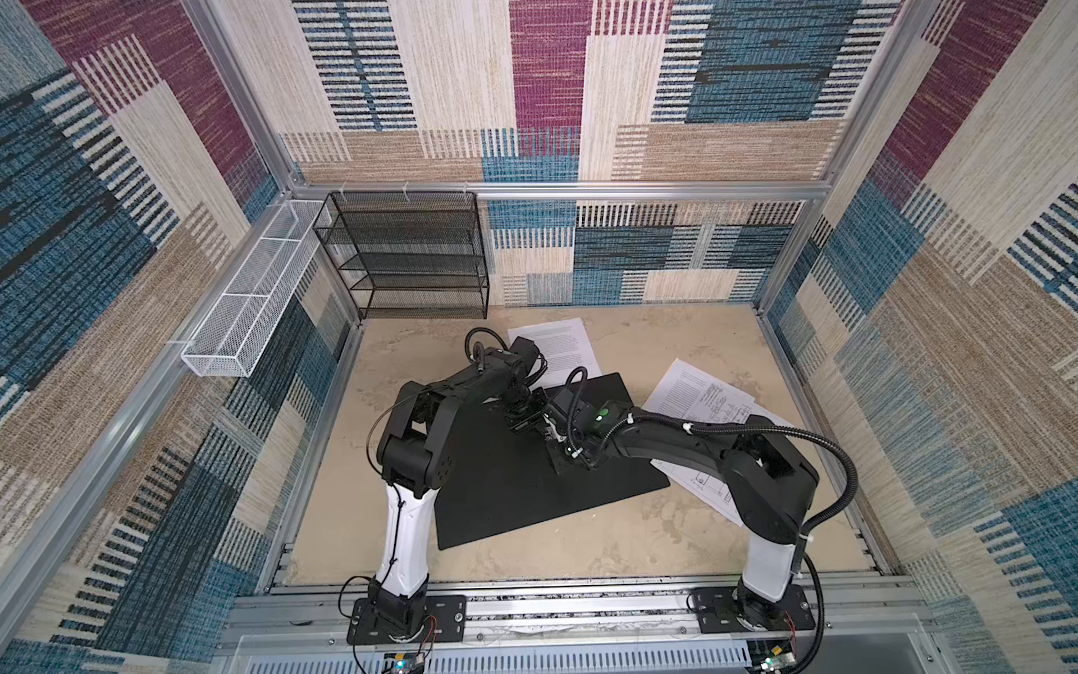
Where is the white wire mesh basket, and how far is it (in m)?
(235, 337), 0.720 m
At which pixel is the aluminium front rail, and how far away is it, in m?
(853, 614), 0.752 m
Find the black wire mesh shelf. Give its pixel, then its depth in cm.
(399, 255), 112.6 cm
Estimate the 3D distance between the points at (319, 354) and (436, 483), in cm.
69.3
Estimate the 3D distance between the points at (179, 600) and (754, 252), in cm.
139.1
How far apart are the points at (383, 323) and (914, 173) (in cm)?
124.2
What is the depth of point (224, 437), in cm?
76.2
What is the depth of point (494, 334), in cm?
98.8
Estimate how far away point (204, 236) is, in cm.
72.4
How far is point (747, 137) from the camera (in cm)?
90.2
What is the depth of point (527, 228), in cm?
107.6
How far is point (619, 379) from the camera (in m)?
1.07
